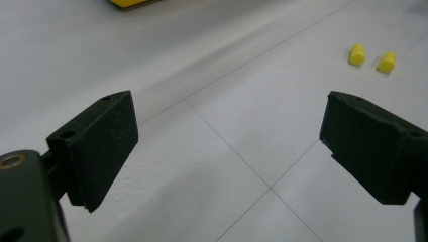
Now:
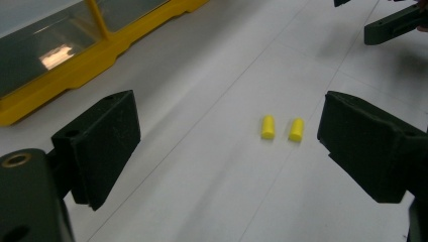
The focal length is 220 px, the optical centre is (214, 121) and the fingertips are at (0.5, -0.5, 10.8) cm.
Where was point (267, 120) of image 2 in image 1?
[357, 47]
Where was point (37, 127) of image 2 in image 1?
[148, 16]
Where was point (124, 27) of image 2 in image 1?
out of view
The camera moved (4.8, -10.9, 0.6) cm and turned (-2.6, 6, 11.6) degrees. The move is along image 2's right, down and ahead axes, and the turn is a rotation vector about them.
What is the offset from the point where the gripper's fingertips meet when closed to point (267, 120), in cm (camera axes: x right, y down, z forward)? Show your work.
Match in image 1: (357, 47)
Lens distortion: small
Corrected for the turn = (357, 47) rotated by (2.6, -6, -11.6) degrees = (311, 16)
Parallax in y = 16 − 120 = -104 px
Pixels from centre = 16 − 121 = -105 px
Depth = (focal length × move down − pixels from centre × move ahead) ÷ parallax = (220 × (-10.9) − (-105) × 0.6) ÷ (-104) = (-2398 − (-63)) ÷ (-104) = -2335 ÷ (-104) = 22.5 cm
Right of the camera = (x − centre x) × depth ÷ focal length = (267 − 214) × 22.5 ÷ 220 = 5.4 cm
Down from the camera = (y − centre y) × depth ÷ focal length = (120 − 121) × 22.5 ÷ 220 = -0.1 cm
Offset = (right, down, depth) − fingertips = (5.4, -0.1, 22.5) − (0.5, -0.5, 10.8) = (4.9, 0.4, 11.7) cm
Between the fingers? no
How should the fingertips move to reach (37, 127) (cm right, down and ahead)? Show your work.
Match in image 1: (148, 16)
Lens distortion: small
Corrected for the turn = (148, 16) rotated by (2.6, -6, -11.6) degrees = (98, 18)
Parallax in y = 18 − 127 = -109 px
Pixels from centre = 18 − 121 = -103 px
Depth = (focal length × move down − pixels from centre × move ahead) ÷ parallax = (220 × (-10.9) − (-103) × 0.6) ÷ (-109) = (-2398 − (-61.8)) ÷ (-109) = -2336.2 ÷ (-109) = 21.4 cm
Right of the camera ≈ -17.4 cm
Down from the camera ≈ 0.6 cm
Offset = (right, down, depth) − fingertips = (-17.4, 0.6, 21.4) − (0.5, -0.5, 10.8) = (-17.9, 1.1, 10.6) cm
Between the fingers? no
